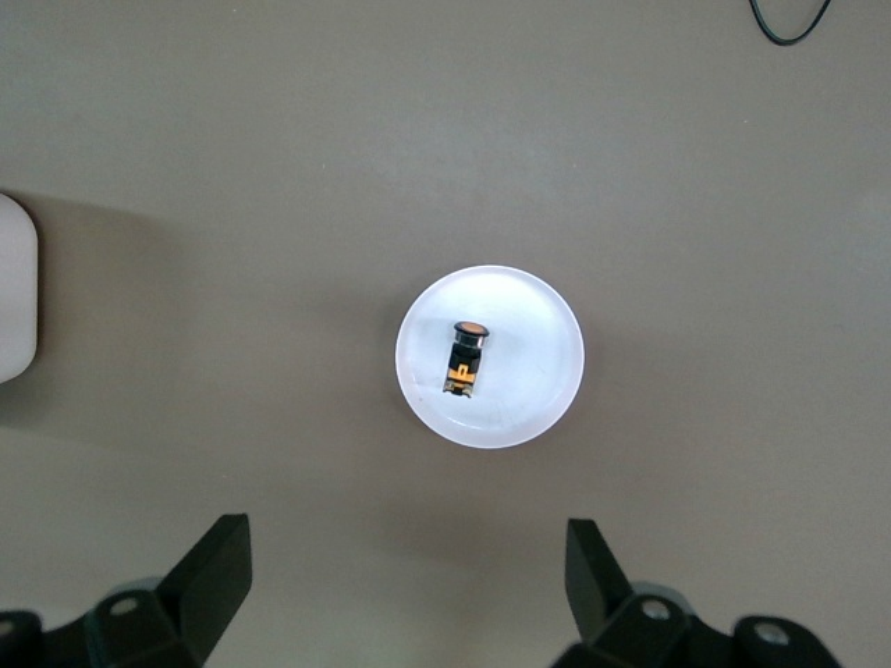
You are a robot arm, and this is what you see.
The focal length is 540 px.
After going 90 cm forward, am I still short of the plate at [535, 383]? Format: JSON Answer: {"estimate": false}
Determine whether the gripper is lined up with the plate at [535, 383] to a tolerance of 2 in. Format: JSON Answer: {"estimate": false}
